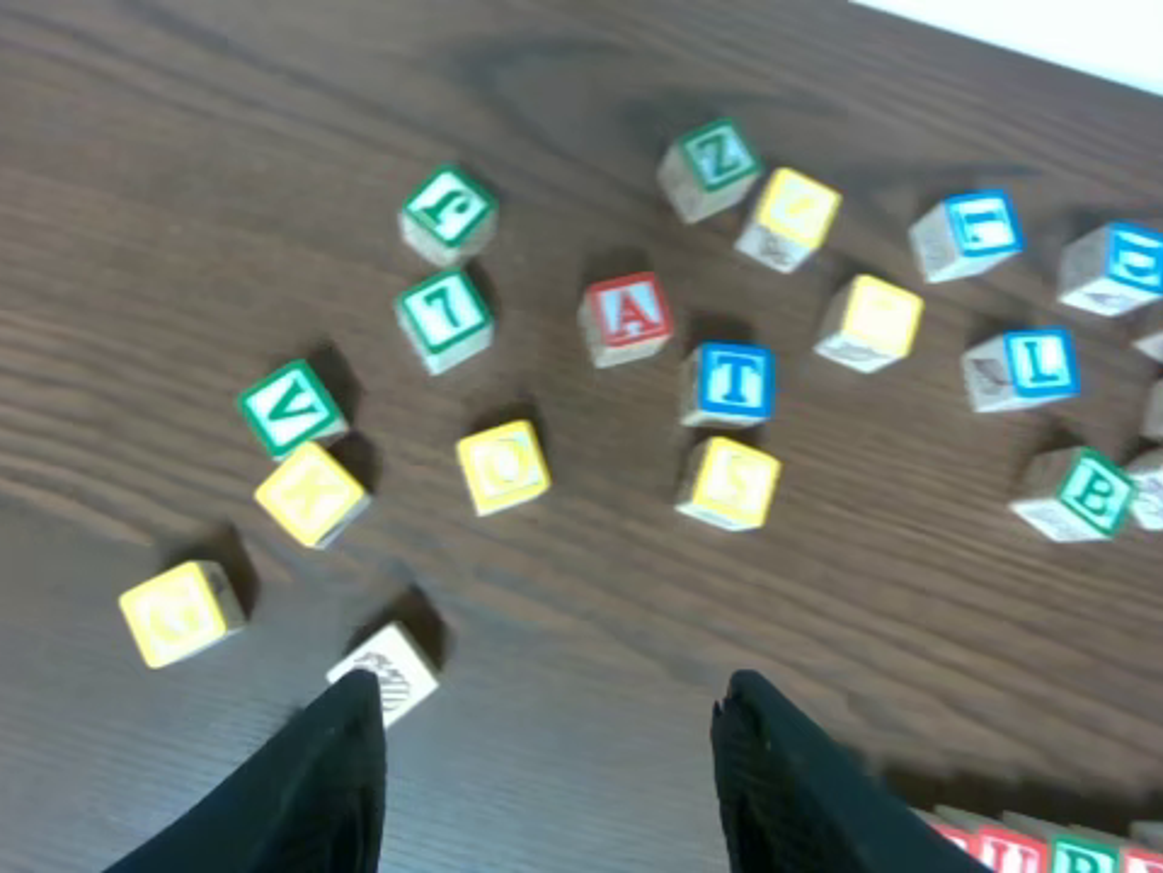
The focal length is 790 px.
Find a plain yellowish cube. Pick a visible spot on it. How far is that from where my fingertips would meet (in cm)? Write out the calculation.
Where the fingertips would meet: pixel (535, 716), depth ≈ 9.5 cm
Plain yellowish cube: pixel (313, 498), depth ≈ 30.2 cm
Forward = object depth − fingertip depth = 30.2 − 9.5 = 20.7 cm
Right of the fingertips ≈ -8.7 cm
Down from the fingertips ≈ -1.0 cm
Straight-line distance = √(forward² + right² + down²) = √(20.7² + (-8.7)² + (-1.0)²) = 22.5 cm
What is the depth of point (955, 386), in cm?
37.1
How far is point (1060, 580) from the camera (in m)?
0.359
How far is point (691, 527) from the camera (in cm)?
34.6
